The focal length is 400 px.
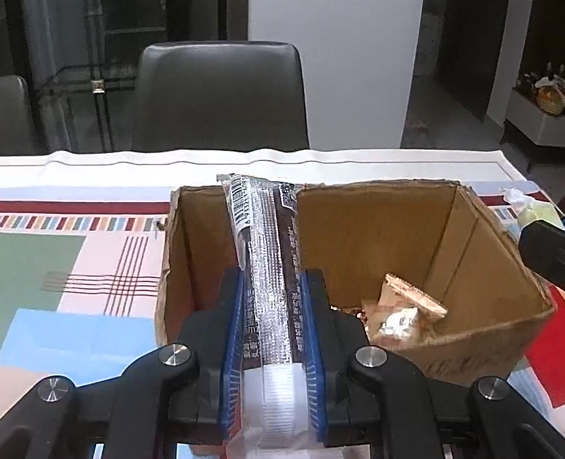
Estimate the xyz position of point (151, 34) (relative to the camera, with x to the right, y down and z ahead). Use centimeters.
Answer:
(-47.4, -69.2, 126.9)

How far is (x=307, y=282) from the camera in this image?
113 millimetres

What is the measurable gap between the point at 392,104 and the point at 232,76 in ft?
2.560

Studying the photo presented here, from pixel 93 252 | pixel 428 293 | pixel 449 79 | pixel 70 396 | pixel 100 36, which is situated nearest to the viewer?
pixel 70 396

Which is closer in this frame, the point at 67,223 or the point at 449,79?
the point at 67,223

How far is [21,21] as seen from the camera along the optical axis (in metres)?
1.144

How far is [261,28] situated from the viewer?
118.0 centimetres

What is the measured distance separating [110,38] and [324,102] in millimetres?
825

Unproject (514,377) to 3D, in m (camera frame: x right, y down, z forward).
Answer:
(0.223, 0.150, 0.326)

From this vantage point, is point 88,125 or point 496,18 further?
point 496,18

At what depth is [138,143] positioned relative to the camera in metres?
0.840

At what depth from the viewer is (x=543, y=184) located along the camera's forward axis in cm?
192.1

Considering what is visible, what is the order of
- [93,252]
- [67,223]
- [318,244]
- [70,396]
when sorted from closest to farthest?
[70,396], [318,244], [93,252], [67,223]

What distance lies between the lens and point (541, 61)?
1999 mm

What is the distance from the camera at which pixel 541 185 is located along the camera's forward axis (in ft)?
6.262

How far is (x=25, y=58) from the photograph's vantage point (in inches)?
48.75

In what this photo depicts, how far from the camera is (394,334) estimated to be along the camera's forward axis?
0.322 meters

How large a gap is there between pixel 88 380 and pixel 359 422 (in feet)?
1.046

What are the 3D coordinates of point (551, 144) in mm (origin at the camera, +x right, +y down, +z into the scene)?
(1577, -444, 1931)

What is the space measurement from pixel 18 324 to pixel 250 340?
0.361 metres

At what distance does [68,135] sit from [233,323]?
1719 mm

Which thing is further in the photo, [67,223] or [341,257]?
[67,223]

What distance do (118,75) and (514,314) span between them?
1505 millimetres
